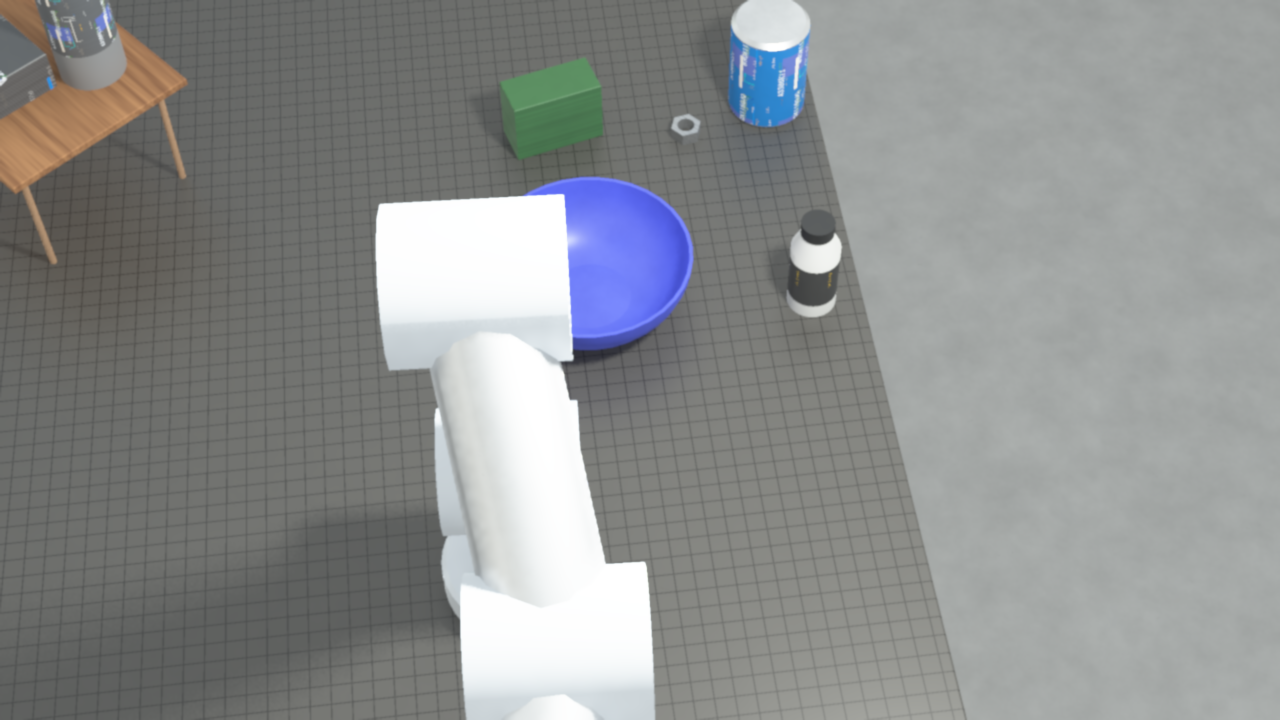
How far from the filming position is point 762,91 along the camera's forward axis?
1.84 meters

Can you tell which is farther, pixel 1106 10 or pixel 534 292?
pixel 1106 10

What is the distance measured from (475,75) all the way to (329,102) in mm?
147

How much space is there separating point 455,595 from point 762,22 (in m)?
0.63

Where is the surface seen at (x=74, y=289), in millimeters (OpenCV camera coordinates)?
(-516, -64, 1767)

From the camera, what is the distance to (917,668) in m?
1.53

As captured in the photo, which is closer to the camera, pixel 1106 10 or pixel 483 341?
pixel 483 341

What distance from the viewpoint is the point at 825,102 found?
276.9 cm

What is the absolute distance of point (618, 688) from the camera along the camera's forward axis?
1.07 meters

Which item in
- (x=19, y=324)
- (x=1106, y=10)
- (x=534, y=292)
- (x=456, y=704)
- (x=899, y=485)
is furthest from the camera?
(x=1106, y=10)

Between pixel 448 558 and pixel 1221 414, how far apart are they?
1.25 m

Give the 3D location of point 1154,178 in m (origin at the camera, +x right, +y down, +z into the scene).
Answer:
(0.711, -0.251, 2.675)

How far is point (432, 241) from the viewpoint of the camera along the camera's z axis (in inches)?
42.23

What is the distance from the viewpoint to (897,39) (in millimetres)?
2845

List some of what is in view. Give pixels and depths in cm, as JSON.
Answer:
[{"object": "bottle", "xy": [814, 265], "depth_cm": 168.2}, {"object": "nut", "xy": [687, 124], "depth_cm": 187.7}]

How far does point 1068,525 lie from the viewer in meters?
2.34

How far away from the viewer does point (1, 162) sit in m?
1.68

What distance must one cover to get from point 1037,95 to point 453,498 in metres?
1.61
